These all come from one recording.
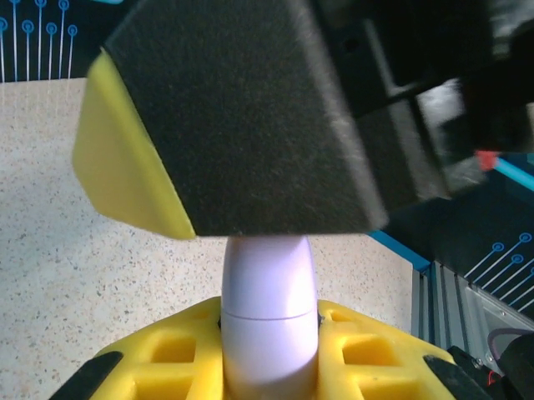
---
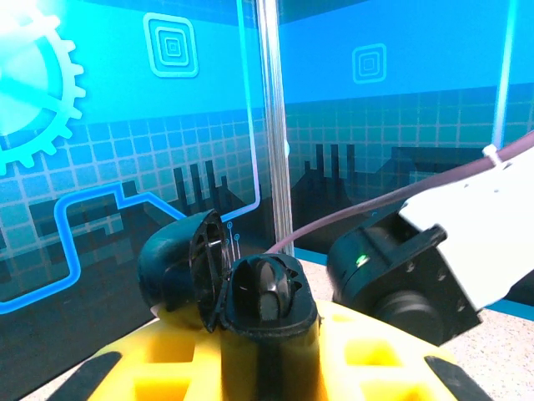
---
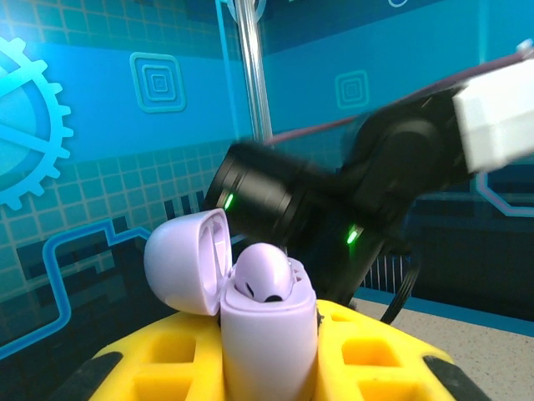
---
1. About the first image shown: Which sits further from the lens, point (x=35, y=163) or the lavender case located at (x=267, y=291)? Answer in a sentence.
Comparing point (x=35, y=163) and the lavender case located at (x=267, y=291), the more distant object is point (x=35, y=163).
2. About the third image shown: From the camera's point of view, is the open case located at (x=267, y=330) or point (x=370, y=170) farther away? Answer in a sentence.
Of point (x=370, y=170) and the open case located at (x=267, y=330), the more remote from the camera is point (x=370, y=170).
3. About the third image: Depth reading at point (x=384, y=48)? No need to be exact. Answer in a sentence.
The distance from the camera to point (x=384, y=48) is 0.66 metres.
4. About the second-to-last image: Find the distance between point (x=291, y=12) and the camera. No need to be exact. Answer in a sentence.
The depth of point (x=291, y=12) is 0.78 metres.
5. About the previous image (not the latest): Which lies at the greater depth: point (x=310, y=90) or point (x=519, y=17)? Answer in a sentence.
Comparing how far point (x=310, y=90) and point (x=519, y=17) are from the camera, the farther is point (x=310, y=90).
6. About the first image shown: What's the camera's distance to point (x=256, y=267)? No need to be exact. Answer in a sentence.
The distance between the camera and point (x=256, y=267) comes out to 0.07 metres.
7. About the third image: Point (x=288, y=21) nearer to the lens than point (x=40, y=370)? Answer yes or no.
No
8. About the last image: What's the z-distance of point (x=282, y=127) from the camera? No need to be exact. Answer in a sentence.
Looking through the camera, point (x=282, y=127) is about 0.85 metres away.
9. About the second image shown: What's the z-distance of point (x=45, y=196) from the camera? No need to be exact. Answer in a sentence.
Point (x=45, y=196) has a depth from the camera of 0.51 metres.
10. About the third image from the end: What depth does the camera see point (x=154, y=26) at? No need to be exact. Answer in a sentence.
The range from the camera to point (x=154, y=26) is 0.05 metres.
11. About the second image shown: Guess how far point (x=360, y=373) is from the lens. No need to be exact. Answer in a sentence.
The distance between the camera and point (x=360, y=373) comes out to 0.06 metres.
